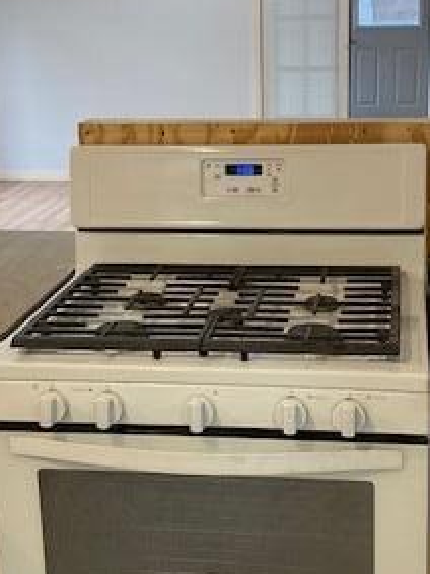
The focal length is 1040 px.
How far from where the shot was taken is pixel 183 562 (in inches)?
68.1

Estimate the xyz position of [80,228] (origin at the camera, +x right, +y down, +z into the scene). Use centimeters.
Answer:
(-28, -12, 218)

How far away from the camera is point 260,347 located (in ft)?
5.41

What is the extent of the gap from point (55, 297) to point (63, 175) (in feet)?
20.3

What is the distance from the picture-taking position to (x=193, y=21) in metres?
7.52

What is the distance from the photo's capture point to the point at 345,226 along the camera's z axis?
6.75 feet

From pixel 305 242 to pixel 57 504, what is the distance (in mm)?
720

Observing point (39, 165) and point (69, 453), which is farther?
point (39, 165)

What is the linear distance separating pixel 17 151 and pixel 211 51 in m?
1.73

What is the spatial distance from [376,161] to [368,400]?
63 cm

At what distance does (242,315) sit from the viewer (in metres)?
1.80

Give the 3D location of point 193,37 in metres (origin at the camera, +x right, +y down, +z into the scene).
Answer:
(-0.15, -1.81, 7.55)

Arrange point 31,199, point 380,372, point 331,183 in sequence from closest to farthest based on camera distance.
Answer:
point 380,372 < point 331,183 < point 31,199

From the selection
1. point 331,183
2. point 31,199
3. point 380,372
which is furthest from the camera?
point 31,199

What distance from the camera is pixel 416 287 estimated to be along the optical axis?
1.99 metres

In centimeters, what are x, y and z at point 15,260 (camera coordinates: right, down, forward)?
(-44, -6, 231)

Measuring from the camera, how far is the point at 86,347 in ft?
5.60

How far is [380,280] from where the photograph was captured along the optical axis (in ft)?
6.42

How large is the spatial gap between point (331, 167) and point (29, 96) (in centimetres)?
621

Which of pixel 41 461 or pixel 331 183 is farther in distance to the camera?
pixel 331 183

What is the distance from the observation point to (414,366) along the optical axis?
5.24ft

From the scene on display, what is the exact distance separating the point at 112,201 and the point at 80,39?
588 cm
